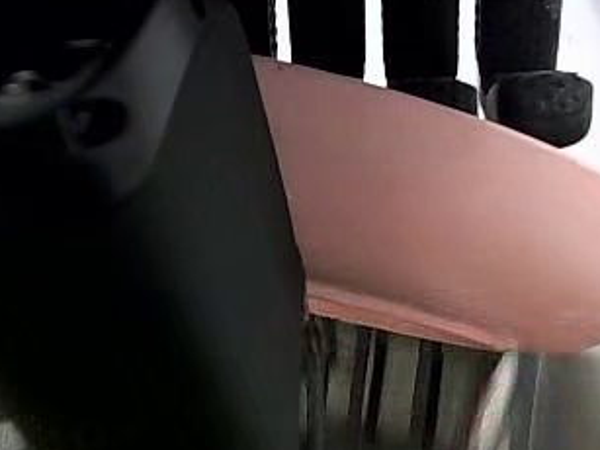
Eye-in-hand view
<question>The point at [434, 83] or the plate at [489, 233], which one's closer? Tell me briefly.</question>
<answer>the plate at [489, 233]</answer>
